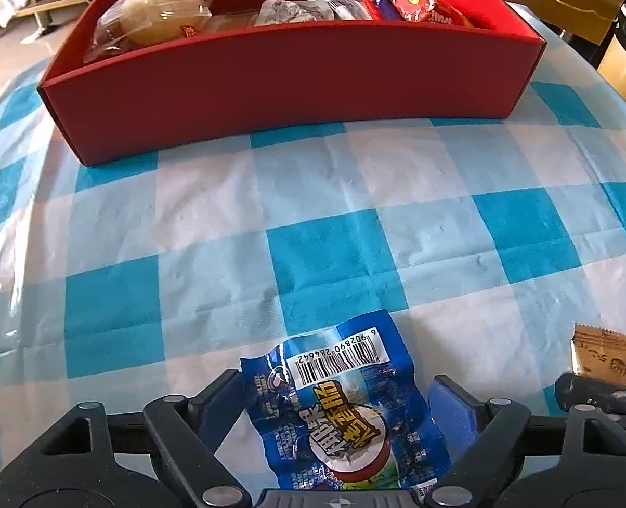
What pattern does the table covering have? It has a checked pattern of blue, lighter blue and white squares.
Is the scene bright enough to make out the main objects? Yes, the scene is well lit and the main objects are easy to make out.
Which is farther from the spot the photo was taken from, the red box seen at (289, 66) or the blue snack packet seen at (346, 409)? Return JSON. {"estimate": "red box"}
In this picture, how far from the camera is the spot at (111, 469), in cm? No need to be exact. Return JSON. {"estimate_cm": 6}
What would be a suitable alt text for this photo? A black gripper reaches around a shiny snack packet on a covered table, with an open box of wrapped snacks beyond it.
